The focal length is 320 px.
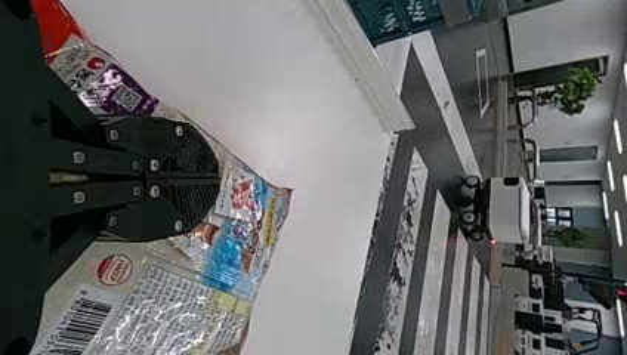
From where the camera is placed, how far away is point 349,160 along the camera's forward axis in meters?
0.452

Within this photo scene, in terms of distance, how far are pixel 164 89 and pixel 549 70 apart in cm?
1137.1

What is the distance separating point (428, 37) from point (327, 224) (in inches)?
133.26

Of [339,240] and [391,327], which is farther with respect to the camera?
[391,327]

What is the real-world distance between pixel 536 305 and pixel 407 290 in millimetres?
6642

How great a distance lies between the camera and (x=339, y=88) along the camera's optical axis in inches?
17.24

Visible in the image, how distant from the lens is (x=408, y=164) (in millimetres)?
2673

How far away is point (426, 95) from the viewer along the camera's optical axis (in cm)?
311.2

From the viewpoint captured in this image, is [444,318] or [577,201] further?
[577,201]

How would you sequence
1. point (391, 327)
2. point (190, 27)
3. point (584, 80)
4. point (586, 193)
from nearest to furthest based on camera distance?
point (190, 27) < point (391, 327) < point (584, 80) < point (586, 193)

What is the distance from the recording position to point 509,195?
3.780 metres

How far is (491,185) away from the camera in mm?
3976

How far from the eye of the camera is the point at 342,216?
429 mm

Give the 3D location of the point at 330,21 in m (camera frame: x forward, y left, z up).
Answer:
(0.406, -0.015, 0.196)

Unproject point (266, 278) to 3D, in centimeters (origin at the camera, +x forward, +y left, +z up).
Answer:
(31.3, 5.0, -10.0)

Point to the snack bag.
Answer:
[178, 311]

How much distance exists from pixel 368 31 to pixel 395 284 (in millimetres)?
2186

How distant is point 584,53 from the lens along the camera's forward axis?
8.493 metres
